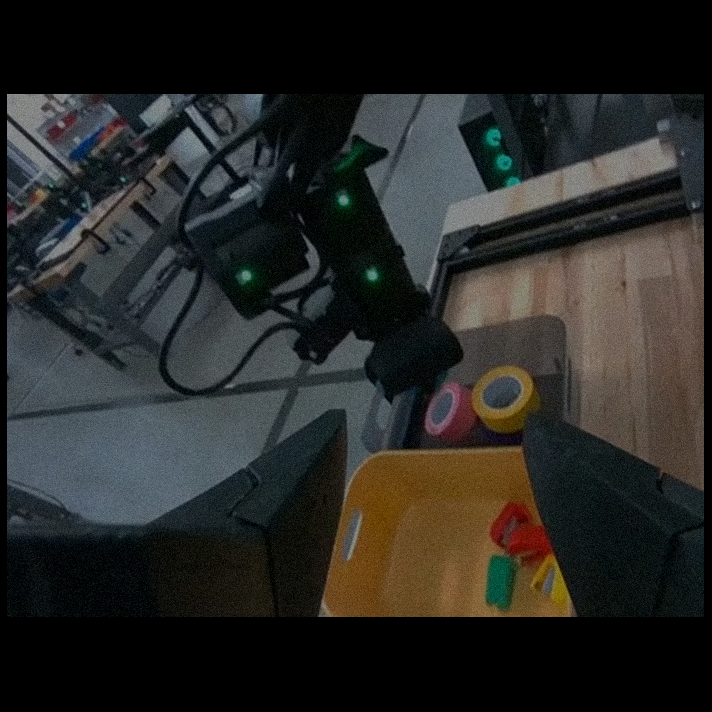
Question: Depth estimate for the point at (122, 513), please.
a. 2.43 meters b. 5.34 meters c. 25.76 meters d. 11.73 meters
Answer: a.

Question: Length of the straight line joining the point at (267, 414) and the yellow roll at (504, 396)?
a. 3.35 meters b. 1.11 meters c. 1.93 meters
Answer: c.

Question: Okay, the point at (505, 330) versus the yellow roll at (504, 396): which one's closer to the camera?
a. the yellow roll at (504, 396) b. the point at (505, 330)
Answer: a.

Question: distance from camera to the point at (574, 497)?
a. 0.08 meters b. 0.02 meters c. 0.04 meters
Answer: a.

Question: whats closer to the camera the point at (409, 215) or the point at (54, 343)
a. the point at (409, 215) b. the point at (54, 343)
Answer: a.

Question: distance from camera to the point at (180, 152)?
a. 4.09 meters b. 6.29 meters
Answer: a.

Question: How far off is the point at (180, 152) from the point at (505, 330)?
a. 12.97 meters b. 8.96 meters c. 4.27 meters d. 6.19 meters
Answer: c.

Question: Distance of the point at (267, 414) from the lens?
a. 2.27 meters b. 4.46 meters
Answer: a.

